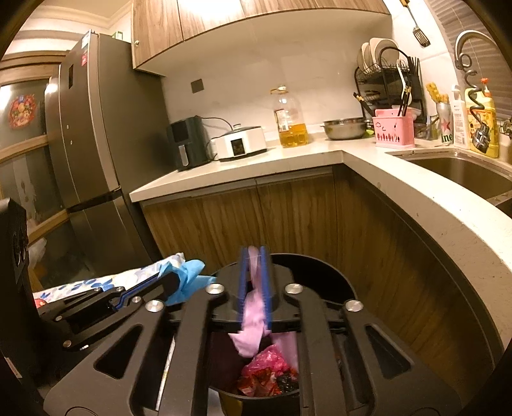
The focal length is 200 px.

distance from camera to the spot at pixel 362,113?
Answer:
101.1 cm
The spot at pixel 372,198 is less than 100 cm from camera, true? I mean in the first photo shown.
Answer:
yep
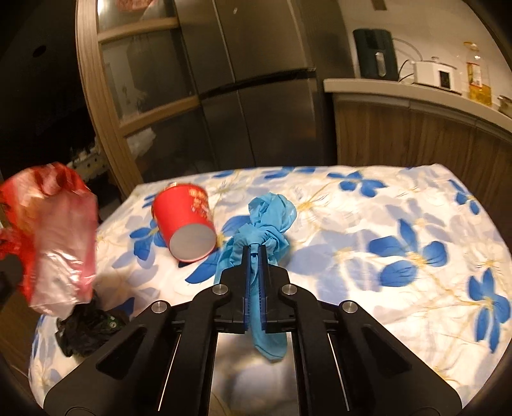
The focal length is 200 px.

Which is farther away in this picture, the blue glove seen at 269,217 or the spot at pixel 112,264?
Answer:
the spot at pixel 112,264
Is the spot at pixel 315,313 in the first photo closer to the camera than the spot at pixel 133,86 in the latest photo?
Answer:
yep
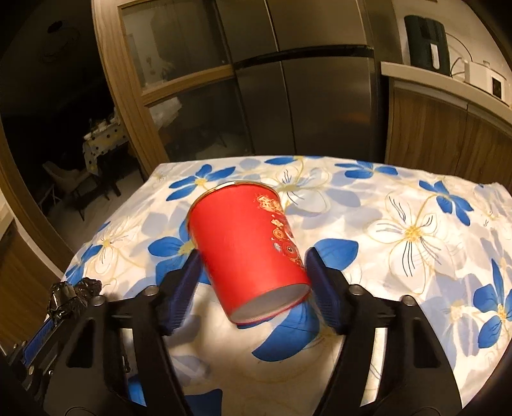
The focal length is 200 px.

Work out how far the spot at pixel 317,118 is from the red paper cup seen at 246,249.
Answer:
71.5 cm
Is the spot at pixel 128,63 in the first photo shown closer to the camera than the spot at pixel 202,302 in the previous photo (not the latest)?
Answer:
nope
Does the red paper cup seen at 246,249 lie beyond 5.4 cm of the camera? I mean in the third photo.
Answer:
yep
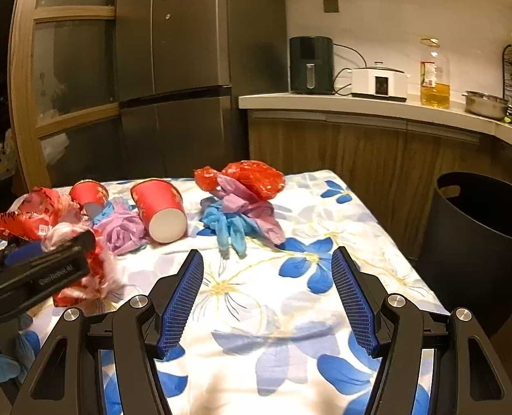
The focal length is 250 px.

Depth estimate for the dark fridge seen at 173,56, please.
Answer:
82.1 cm
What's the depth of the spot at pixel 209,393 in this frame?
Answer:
14.3 cm
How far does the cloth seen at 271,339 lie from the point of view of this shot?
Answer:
18.3 cm
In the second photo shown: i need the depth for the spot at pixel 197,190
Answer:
23.5 cm
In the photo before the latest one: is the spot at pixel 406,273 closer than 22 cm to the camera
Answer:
yep
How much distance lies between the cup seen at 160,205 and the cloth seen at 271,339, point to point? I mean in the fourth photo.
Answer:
20.0 cm
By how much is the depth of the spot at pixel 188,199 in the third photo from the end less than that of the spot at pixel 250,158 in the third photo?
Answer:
10.4 cm
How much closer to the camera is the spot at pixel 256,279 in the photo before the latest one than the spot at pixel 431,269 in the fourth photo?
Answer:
16.7 cm
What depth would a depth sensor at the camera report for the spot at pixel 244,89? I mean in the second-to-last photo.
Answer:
89.1 cm
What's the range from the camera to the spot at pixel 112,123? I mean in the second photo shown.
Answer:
73.4 cm
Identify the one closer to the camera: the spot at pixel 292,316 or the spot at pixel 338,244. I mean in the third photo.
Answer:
the spot at pixel 292,316
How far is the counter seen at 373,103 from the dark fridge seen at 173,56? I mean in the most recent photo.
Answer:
78.2 cm
